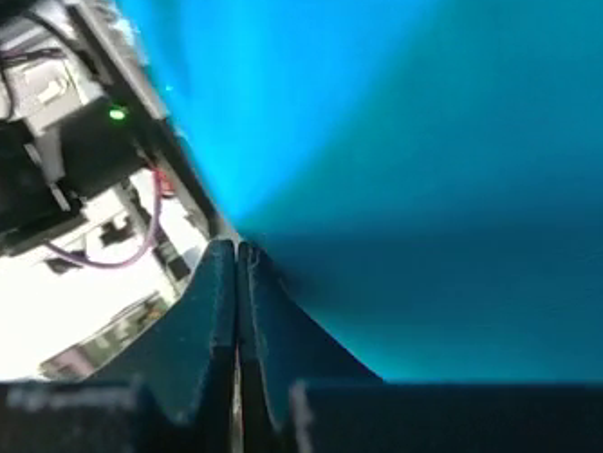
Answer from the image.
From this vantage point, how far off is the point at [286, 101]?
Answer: 12.6 centimetres.
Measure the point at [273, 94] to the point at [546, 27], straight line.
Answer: 5.1 centimetres.
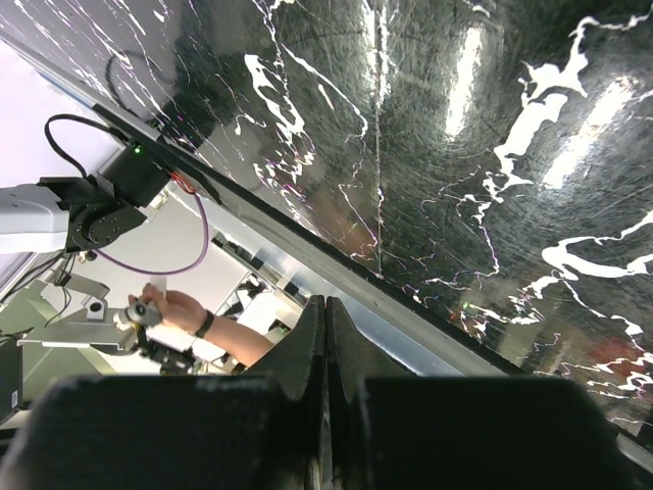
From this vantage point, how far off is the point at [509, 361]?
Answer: 28.7 centimetres.
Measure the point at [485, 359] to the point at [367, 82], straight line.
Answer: 28.0 centimetres.
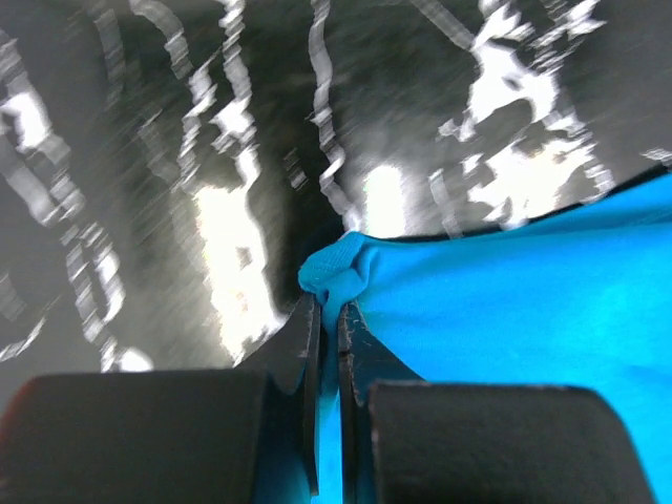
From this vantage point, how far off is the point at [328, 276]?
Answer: 14.6 centimetres.
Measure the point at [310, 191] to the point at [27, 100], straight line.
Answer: 9.6 centimetres.
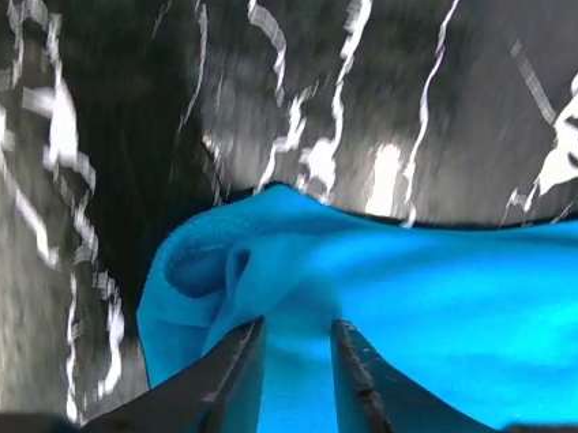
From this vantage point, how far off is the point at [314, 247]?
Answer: 14.7 centimetres.
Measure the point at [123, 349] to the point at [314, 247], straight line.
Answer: 5.9 centimetres.
